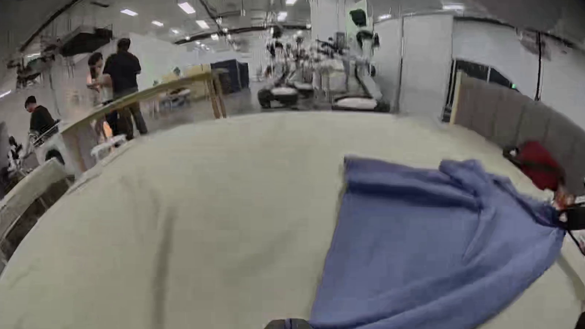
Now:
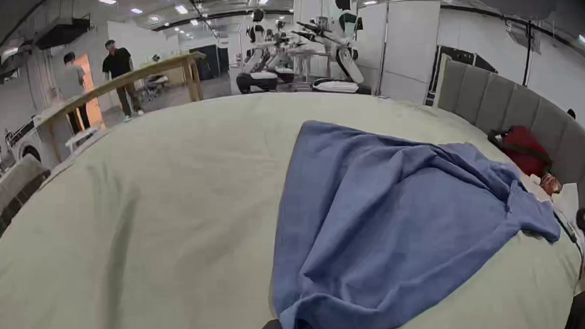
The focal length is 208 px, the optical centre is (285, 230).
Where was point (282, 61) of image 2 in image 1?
[302, 77]
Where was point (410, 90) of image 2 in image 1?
[427, 105]
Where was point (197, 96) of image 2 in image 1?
[220, 110]
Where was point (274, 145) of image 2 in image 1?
[303, 167]
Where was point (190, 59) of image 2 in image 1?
[213, 74]
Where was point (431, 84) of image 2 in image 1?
[448, 99]
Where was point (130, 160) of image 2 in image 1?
[163, 174]
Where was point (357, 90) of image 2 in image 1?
[377, 107]
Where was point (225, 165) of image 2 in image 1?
[258, 186]
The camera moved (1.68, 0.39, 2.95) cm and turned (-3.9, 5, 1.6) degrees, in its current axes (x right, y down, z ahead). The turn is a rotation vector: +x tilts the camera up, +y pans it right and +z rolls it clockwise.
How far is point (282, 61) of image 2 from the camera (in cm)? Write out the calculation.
Match in image 1: (302, 77)
Lens distortion: too large to triangulate
Depth by eye ≈ 361.0 cm
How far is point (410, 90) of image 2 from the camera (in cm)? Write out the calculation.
Match in image 1: (427, 105)
Lens distortion: too large to triangulate
Depth by eye ≈ 211.7 cm
